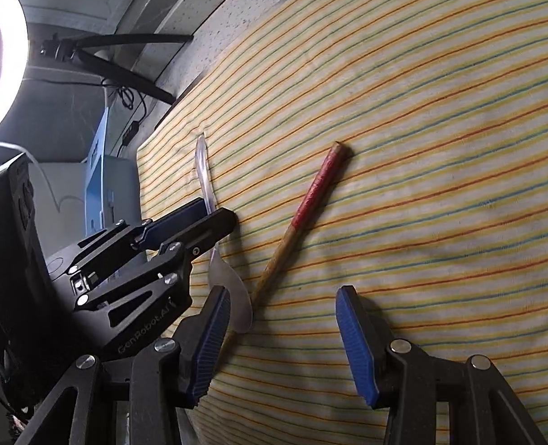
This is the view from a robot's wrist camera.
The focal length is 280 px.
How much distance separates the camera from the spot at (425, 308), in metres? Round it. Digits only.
0.10

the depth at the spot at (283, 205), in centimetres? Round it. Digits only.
15

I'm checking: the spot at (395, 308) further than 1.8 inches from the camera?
Yes.

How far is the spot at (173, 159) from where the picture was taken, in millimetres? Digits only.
248

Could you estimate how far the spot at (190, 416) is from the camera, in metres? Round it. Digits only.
0.25

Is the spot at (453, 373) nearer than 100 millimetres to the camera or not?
Yes.

